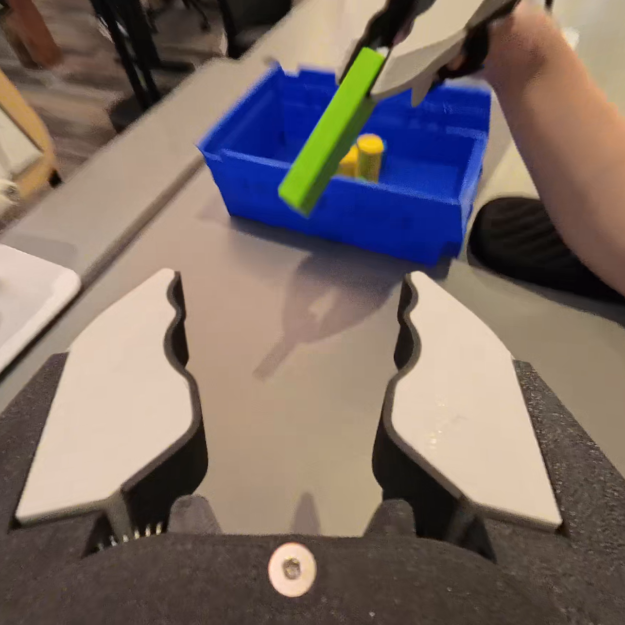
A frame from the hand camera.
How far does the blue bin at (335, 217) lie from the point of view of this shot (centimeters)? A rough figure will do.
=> 42 centimeters
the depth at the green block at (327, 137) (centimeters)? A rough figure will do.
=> 21 centimeters
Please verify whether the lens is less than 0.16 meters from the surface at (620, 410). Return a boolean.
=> false
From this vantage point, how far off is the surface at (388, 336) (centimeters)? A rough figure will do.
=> 39 centimeters
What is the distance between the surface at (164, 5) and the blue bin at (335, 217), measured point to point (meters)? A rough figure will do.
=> 3.21 meters
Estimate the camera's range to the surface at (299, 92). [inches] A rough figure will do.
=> 21 inches
